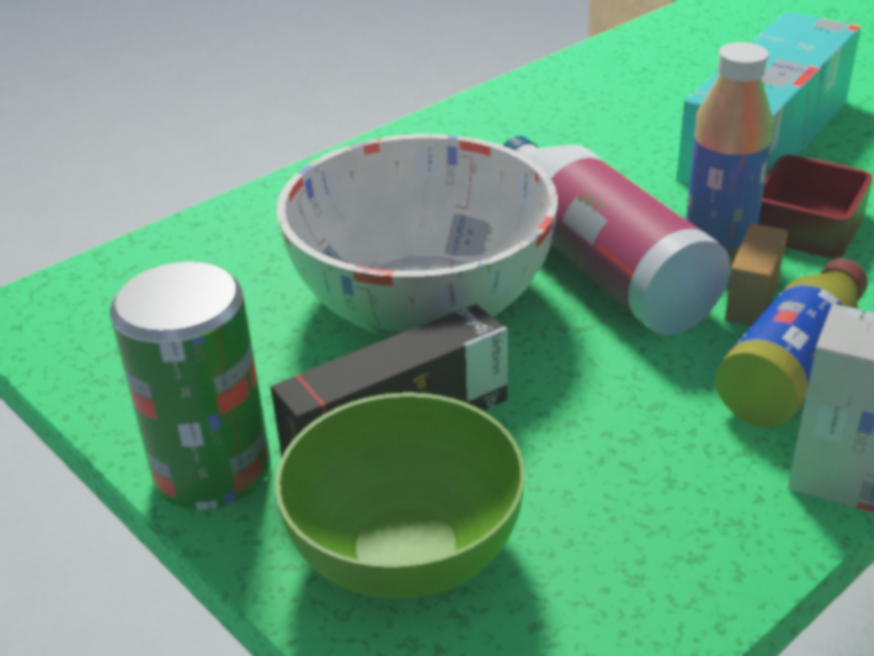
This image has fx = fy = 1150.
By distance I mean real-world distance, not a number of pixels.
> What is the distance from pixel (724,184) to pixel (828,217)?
84 millimeters
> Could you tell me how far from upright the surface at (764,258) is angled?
90 degrees
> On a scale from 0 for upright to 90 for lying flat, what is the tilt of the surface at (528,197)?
12 degrees
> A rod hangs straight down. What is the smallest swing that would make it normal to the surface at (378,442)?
62 degrees
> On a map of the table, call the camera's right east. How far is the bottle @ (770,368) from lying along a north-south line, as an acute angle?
39 degrees
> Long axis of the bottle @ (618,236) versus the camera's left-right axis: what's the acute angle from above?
62 degrees
